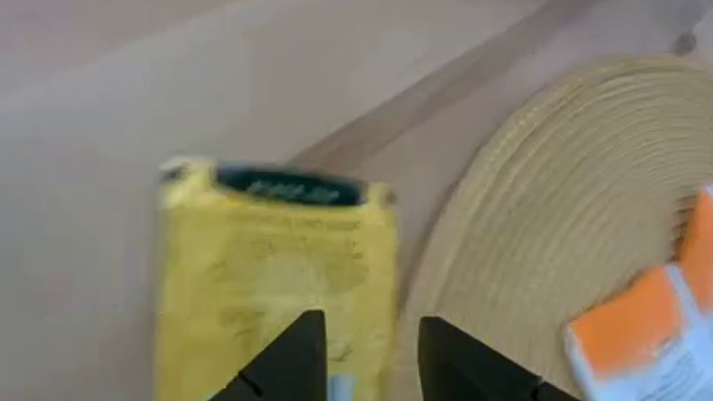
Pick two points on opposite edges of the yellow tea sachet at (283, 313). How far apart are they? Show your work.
Physical size ~ 6.4 cm
Edges: (156, 307), (396, 319)
Apparent size = sqrt((396 - 156)**2 + (319 - 307)**2) = 240 px
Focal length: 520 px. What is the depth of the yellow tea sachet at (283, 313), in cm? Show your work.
Distance = focal length * physical size / apparent size = 520 * 6.4 / 240 = 13.9 cm
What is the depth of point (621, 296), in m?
0.188
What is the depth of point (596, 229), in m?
0.190
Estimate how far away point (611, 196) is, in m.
0.196
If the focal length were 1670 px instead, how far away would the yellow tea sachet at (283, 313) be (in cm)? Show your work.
Distance = focal length * physical size / apparent size = 1670 * 6.4 / 240 = 44.5 cm
